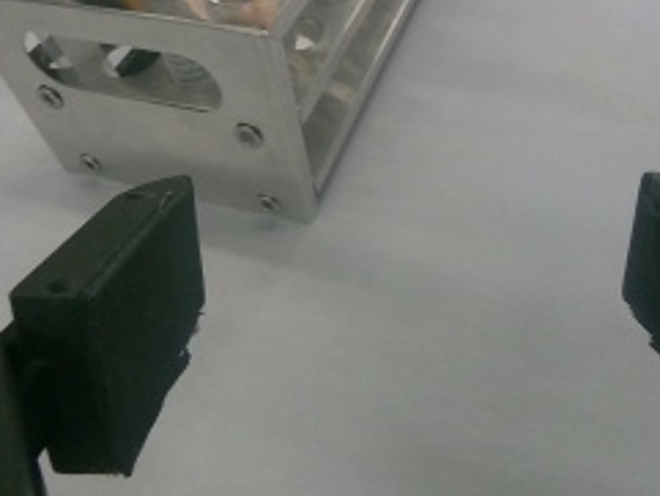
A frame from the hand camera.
The direct distance between the spot at pixel [89, 464] and the metal rack at [214, 39] works out to 103 millimetres.
Of the spot at pixel [466, 182] and the metal rack at [214, 39], the one sitting further away is the spot at pixel [466, 182].
The distance between the lens and the spot at pixel [535, 146] is 205 millimetres.
In camera coordinates, the spot at pixel [135, 352] has a depth of 81 millimetres.
